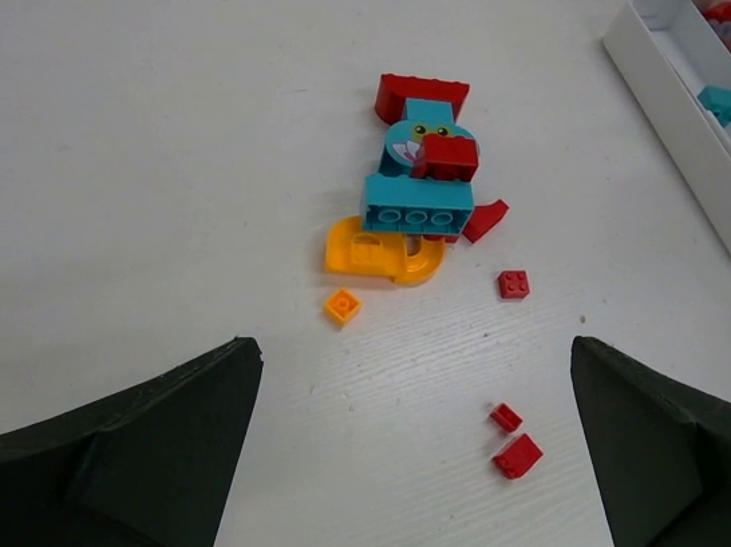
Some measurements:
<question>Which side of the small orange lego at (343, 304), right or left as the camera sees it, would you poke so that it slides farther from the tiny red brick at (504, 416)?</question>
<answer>Right</answer>
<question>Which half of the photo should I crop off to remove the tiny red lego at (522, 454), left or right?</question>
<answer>Right</answer>
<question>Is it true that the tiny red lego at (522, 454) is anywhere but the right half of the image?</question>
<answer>No</answer>
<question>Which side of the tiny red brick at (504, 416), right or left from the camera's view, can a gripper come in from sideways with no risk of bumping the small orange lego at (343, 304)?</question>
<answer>Right</answer>
